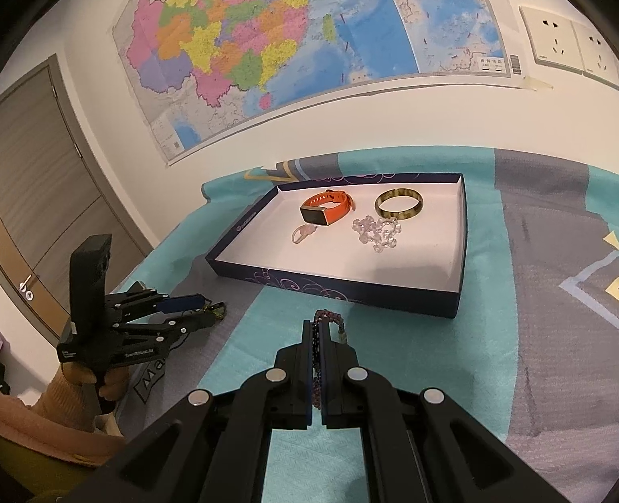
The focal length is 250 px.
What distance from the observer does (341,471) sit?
0.350ft

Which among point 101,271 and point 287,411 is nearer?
point 287,411

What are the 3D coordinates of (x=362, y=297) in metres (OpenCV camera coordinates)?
(0.044, 0.038, 0.198)

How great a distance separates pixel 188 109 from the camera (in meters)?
0.49

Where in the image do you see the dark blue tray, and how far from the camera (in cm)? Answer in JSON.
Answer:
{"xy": [336, 288], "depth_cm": 20.6}

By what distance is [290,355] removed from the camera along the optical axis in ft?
0.30

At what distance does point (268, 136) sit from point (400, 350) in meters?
0.45

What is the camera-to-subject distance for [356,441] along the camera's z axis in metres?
0.12

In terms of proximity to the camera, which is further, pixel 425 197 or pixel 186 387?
pixel 425 197

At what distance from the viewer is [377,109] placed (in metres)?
0.32

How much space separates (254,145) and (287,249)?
0.31 metres

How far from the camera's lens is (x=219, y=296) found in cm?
28.8

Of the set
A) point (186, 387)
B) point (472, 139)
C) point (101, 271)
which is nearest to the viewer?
point (101, 271)

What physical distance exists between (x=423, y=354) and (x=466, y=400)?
4.8cm

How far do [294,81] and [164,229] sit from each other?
3.588 ft

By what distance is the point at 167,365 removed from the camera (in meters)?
0.23

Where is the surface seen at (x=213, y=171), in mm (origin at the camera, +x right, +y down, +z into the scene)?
(-262, -222, 617)

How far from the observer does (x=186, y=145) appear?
0.60 m

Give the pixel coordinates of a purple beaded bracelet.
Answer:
(332,314)
